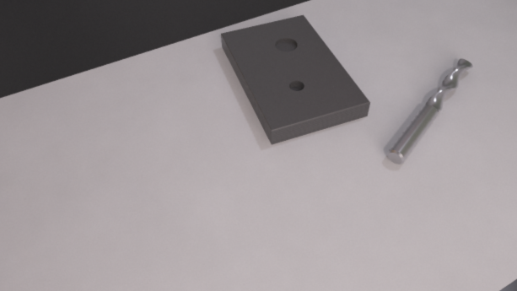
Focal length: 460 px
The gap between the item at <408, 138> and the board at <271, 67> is 28 millimeters.
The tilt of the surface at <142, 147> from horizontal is 0 deg.
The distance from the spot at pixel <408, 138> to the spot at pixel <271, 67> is 109 millimeters.
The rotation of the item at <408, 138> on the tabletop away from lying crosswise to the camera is 51 deg.
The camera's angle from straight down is 40 deg.
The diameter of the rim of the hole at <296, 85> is 11 millimeters.
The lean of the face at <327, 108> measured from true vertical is 90 deg.
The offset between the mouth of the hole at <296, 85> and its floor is 5 millimeters.
